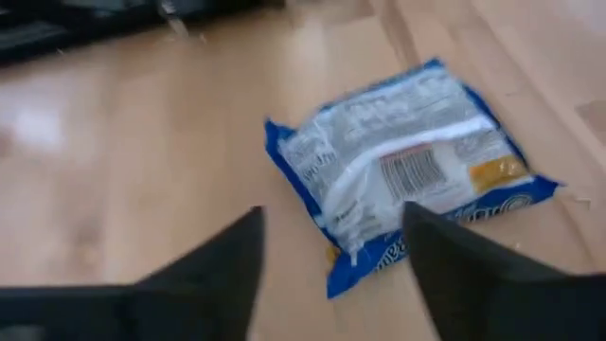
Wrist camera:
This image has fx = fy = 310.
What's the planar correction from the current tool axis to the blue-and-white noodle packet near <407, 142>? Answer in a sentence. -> The in-plane displacement between the gripper axis and the blue-and-white noodle packet near <407, 142> amounts to 0.045 metres to the right and 0.013 metres up.
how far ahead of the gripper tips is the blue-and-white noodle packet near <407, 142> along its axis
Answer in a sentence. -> The forward offset of the blue-and-white noodle packet near <407, 142> from the gripper's fingertips along the gripper's pointing direction is 0.063 metres.
